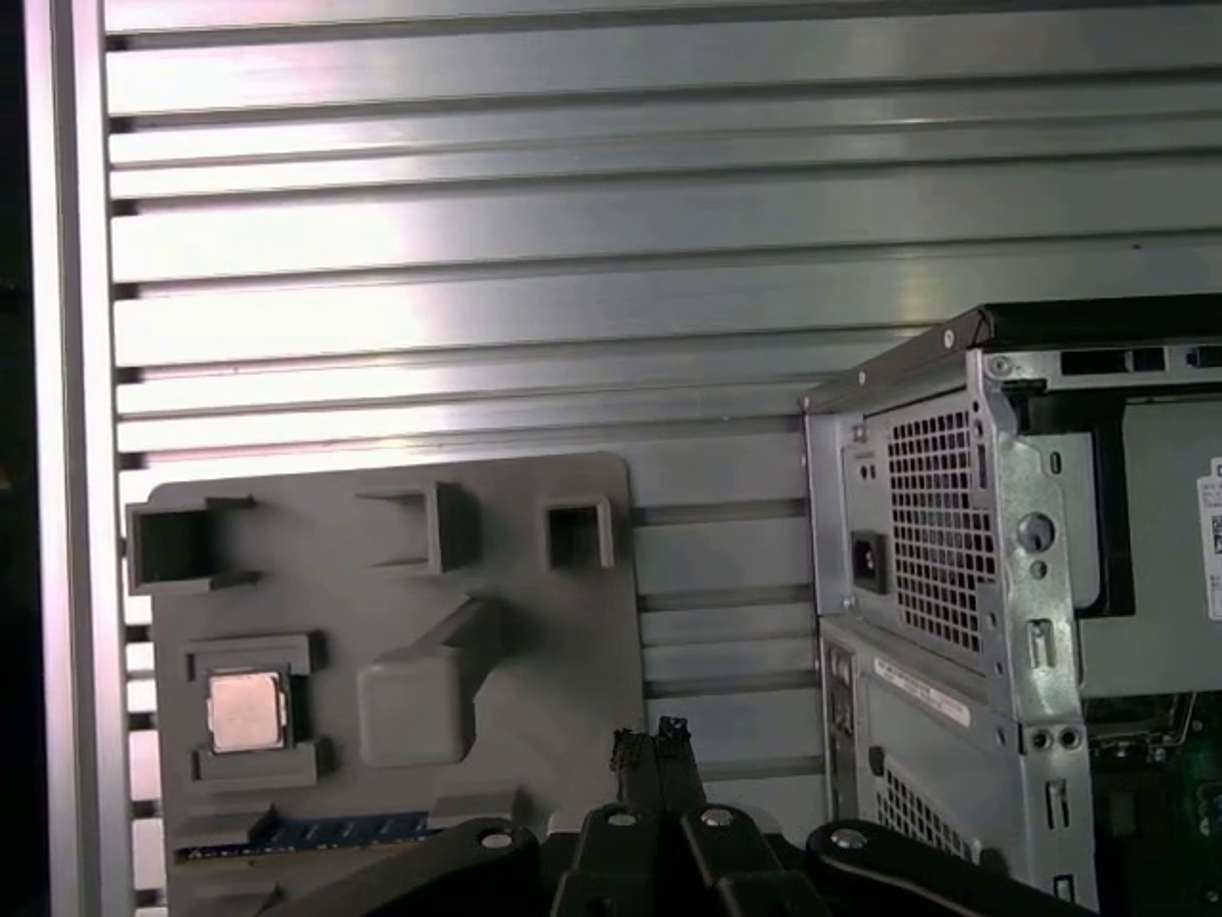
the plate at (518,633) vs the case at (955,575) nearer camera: the case
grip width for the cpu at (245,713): 3.5 cm
